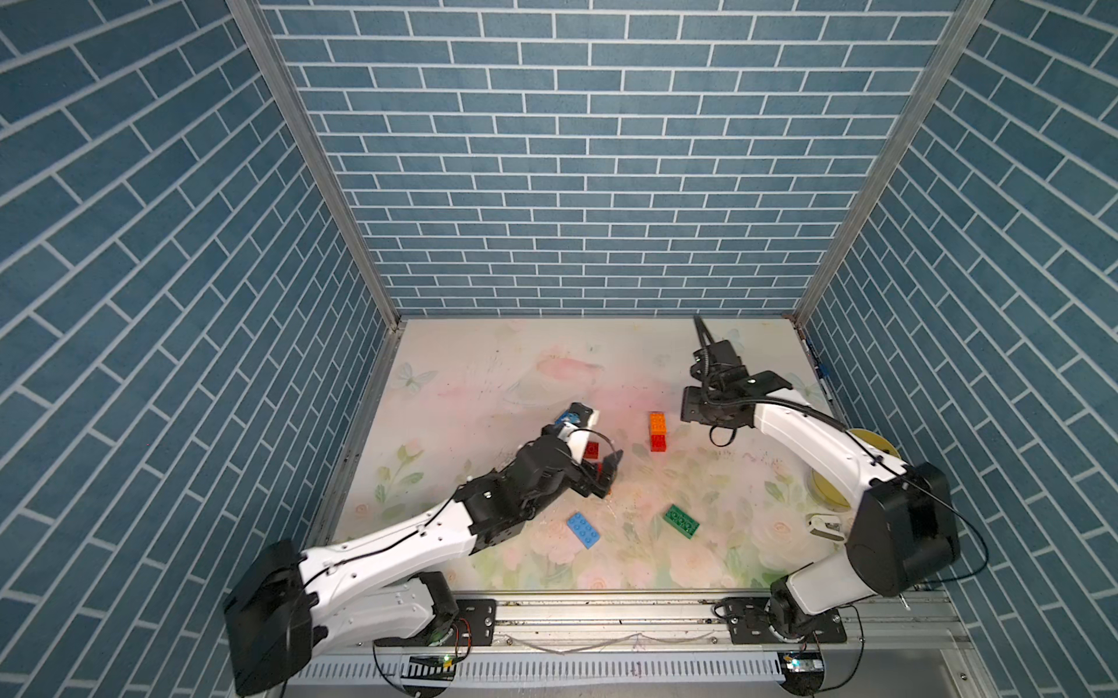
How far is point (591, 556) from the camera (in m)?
0.824
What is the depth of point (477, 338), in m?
1.197
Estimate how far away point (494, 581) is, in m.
0.798
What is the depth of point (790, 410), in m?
0.568
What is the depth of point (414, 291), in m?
1.207
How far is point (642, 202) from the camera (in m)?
0.993
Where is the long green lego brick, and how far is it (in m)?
(688, 526), 0.851 m
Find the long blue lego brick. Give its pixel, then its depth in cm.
(577, 523), 85.3 cm
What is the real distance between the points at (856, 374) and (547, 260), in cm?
81.2
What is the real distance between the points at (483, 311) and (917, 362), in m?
1.048
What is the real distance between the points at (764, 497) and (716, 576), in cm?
20.6
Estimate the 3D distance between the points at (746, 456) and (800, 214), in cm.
59.0
